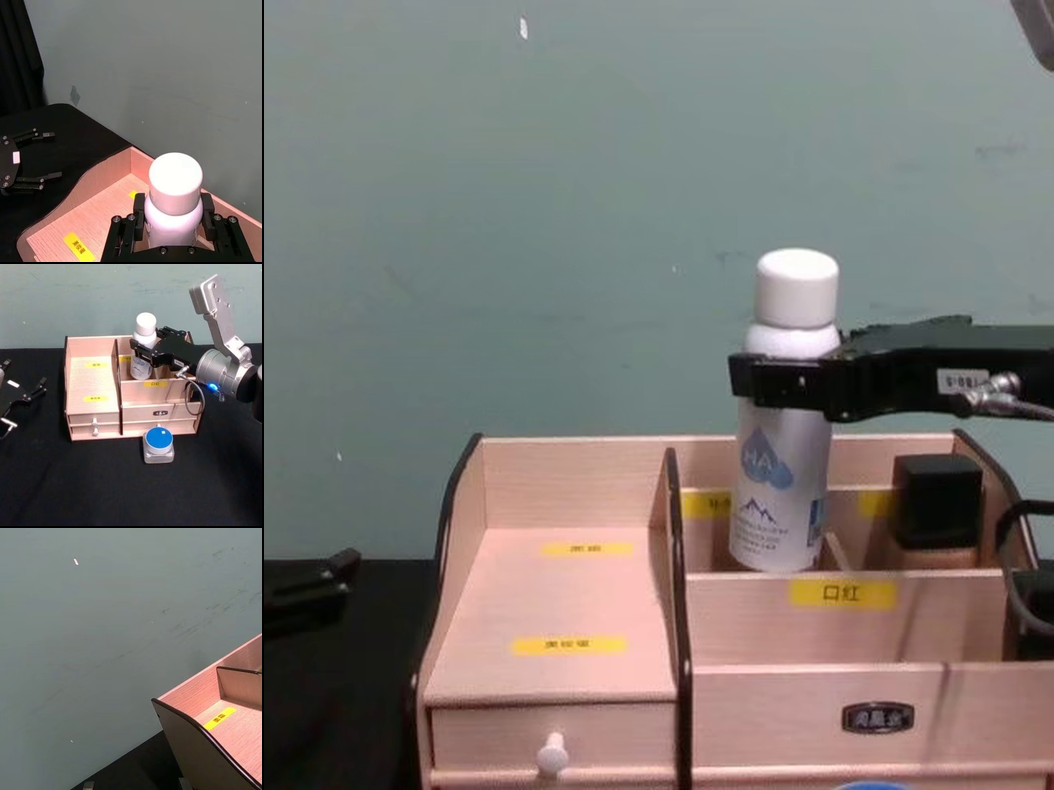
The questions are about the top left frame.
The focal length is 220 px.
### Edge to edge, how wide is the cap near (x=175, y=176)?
3.0 cm

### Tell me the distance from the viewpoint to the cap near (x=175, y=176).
13.1 cm

